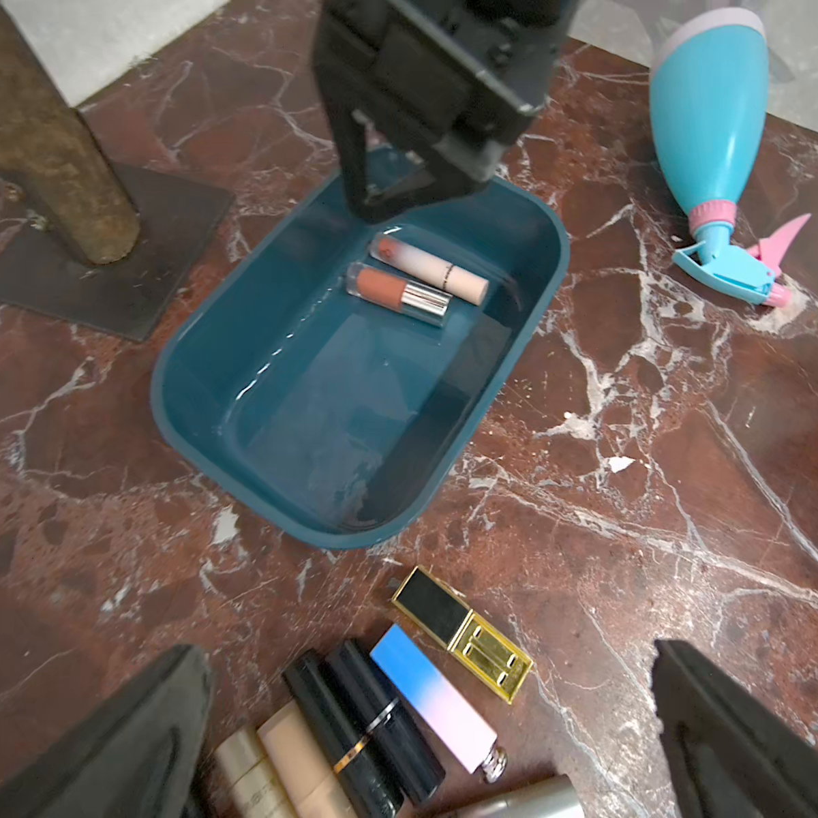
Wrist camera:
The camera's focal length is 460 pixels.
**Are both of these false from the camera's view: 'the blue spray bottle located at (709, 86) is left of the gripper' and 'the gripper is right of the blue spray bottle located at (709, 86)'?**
yes

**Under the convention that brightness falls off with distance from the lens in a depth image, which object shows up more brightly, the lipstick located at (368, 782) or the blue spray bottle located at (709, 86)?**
the lipstick

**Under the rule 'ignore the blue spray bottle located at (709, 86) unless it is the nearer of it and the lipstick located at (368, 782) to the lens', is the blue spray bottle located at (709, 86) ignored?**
yes

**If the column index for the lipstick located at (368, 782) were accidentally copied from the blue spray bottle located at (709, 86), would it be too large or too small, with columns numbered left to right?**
too large

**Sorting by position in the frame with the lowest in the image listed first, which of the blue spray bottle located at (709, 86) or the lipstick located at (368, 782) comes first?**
the lipstick

